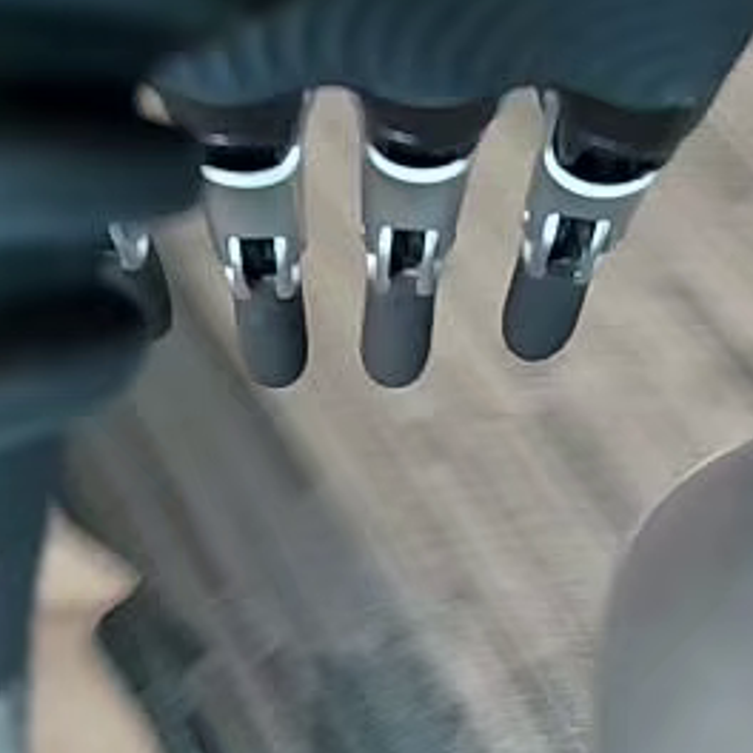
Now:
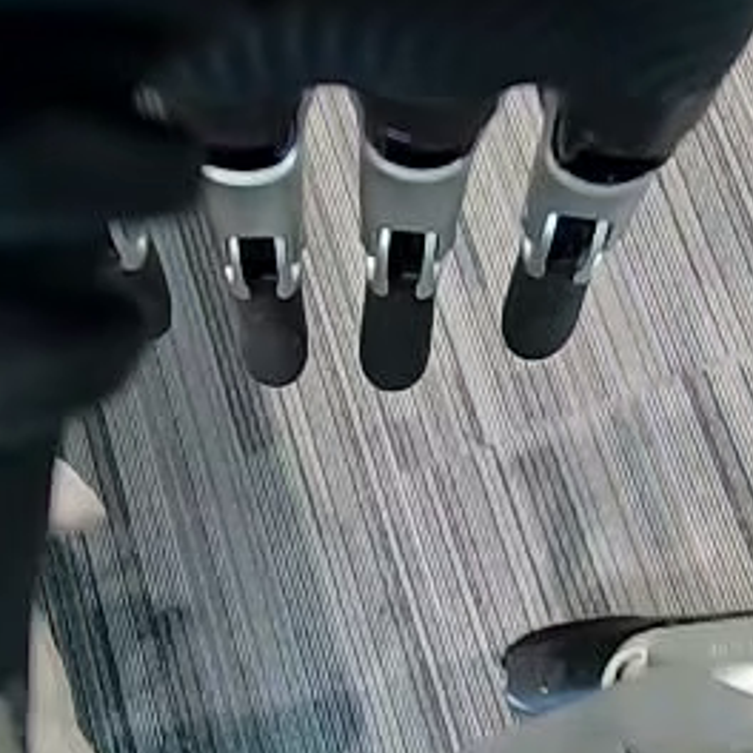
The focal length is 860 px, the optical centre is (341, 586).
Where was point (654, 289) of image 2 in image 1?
hidden
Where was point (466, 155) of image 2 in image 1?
on the gripper
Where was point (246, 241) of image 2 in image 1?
on the gripper
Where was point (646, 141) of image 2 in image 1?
on the gripper
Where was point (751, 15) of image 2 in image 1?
on the gripper
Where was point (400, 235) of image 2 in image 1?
on the gripper
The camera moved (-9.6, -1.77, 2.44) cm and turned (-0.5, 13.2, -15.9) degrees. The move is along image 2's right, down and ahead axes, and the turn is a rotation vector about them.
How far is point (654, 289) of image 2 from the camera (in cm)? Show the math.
Match in image 1: hidden, so can't triangulate
Depth by eye: about 57.1 cm
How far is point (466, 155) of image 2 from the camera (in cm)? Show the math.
Match in image 1: it moves with the camera, so can't triangulate
Depth by eye: about 14.3 cm
